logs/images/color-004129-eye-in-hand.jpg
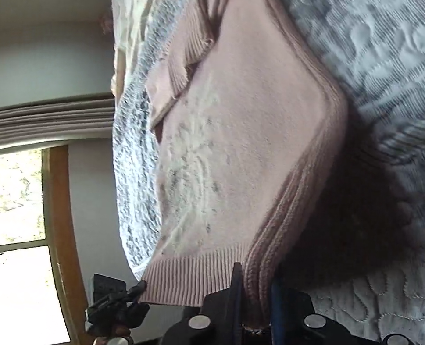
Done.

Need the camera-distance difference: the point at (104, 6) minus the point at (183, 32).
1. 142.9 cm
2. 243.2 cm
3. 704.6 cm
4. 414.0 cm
1
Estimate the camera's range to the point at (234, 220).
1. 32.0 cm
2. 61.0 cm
1
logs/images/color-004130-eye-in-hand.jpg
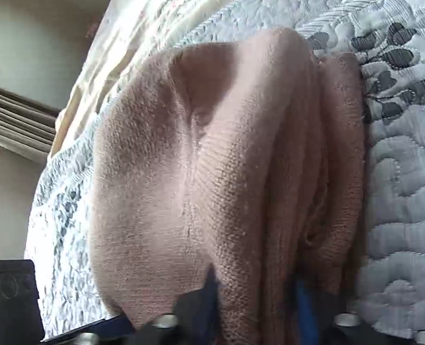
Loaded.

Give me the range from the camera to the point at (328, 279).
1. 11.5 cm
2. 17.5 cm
1
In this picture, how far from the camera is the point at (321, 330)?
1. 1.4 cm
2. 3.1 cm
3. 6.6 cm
3
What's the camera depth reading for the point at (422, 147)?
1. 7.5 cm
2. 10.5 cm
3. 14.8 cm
2
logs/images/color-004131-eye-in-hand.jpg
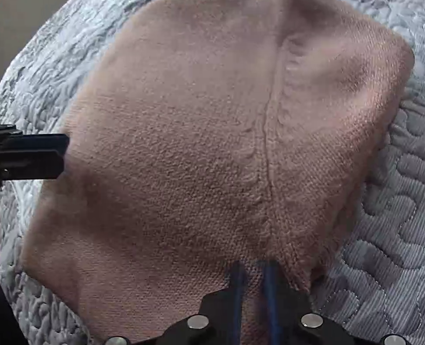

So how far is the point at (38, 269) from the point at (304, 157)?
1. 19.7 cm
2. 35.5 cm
1
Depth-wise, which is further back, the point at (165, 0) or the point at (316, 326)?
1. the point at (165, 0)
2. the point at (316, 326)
1
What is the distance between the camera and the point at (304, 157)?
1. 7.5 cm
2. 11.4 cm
2
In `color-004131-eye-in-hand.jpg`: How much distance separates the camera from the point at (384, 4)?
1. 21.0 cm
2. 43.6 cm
1
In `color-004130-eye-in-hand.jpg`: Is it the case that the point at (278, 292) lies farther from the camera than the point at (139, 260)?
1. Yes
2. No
2
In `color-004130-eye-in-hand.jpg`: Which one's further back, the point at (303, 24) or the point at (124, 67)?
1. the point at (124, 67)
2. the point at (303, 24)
1
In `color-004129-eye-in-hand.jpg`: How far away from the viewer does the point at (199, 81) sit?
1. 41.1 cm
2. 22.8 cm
1
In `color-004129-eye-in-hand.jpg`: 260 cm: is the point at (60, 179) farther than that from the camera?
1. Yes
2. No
2
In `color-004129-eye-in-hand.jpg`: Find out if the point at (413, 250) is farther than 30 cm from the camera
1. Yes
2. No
2
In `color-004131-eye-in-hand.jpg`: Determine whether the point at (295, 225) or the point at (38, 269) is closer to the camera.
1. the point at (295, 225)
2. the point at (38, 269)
1
